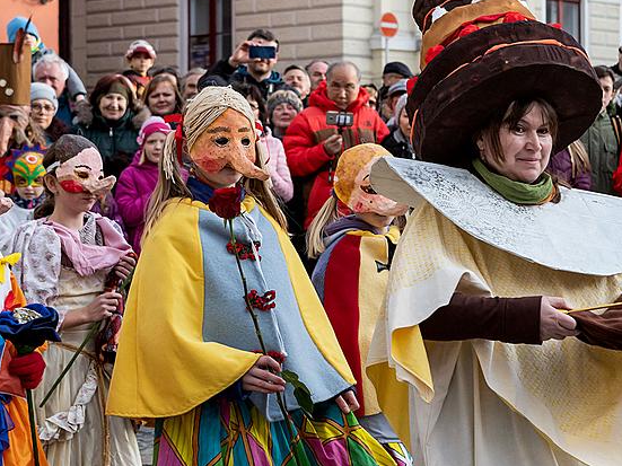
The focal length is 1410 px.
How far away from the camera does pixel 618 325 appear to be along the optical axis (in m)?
3.74

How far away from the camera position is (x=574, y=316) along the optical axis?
12.4ft

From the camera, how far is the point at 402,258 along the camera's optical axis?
4.00m

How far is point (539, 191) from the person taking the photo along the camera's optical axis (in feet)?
13.4

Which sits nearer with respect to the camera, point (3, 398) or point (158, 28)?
point (3, 398)

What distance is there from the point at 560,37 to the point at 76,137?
2376mm

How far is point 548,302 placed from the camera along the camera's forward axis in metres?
3.78

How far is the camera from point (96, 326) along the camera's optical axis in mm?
5465

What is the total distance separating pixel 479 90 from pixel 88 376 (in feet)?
7.82

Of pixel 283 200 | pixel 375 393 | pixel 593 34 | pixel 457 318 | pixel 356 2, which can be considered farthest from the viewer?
pixel 593 34

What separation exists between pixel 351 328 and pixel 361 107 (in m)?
4.08

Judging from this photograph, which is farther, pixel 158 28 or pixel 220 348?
pixel 158 28

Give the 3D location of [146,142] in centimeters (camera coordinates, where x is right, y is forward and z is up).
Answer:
(-93, 794, 51)

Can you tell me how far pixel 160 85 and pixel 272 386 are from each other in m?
5.46

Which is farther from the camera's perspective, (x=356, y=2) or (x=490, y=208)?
(x=356, y=2)

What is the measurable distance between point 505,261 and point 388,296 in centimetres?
36

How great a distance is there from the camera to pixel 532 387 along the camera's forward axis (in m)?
4.00

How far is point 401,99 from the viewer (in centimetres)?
996

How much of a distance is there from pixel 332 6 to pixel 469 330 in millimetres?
21363

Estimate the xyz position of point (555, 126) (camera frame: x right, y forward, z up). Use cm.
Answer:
(72, 416, 31)

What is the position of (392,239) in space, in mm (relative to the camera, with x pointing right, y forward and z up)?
(324, 5640, -27)

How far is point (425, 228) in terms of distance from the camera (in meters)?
4.02

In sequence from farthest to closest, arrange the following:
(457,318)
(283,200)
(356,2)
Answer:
(356,2), (283,200), (457,318)
